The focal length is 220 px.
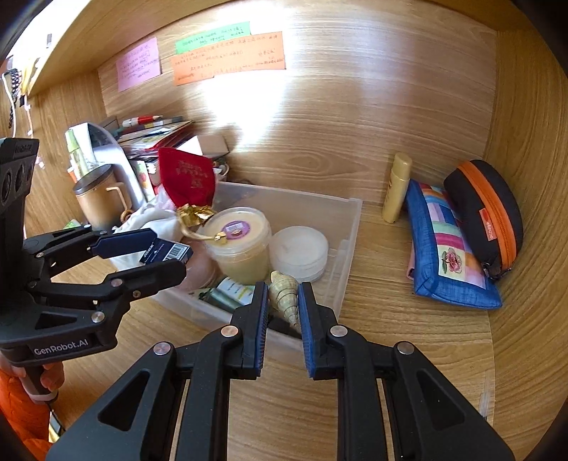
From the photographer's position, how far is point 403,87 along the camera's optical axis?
0.21 m

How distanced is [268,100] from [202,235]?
23.3cm

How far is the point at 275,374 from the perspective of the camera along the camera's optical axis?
165 mm

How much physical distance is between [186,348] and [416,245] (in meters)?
0.23

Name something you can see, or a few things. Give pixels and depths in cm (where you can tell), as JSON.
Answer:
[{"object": "blue patchwork pencil case", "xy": [451, 255], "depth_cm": 17.0}, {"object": "pale spiral seashell", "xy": [284, 294], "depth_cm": 11.7}, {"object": "yellow bottle", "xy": [398, 188], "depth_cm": 26.3}, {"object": "round clear case", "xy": [300, 248]}, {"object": "staple box", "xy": [167, 252], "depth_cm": 14.8}]

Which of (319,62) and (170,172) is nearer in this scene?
(170,172)

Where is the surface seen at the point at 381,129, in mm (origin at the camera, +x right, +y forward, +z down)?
(145, 265, -152)

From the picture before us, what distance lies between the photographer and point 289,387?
0.510 ft

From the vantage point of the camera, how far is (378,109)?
248 millimetres

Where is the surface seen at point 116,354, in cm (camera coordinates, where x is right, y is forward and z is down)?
(-18.5, 16.7, 13.5)

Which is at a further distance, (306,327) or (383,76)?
(383,76)

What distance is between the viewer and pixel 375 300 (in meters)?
0.21

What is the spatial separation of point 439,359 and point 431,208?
0.17 m

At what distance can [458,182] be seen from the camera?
0.20m

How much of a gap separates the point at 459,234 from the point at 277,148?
292mm

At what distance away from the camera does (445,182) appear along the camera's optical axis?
236mm

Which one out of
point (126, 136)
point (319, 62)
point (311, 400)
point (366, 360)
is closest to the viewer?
point (366, 360)

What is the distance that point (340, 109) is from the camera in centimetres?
26.7
